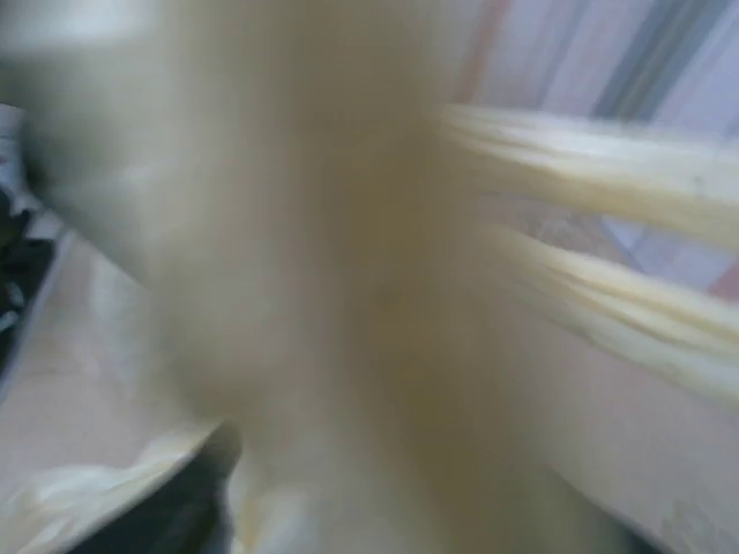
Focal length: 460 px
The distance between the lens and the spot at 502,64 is 63.0cm.
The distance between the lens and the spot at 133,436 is 34.8cm.
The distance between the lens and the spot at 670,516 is 38.9cm.
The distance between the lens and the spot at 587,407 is 45.5cm.
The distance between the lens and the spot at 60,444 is 33.4cm.
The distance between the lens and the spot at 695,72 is 60.5cm.
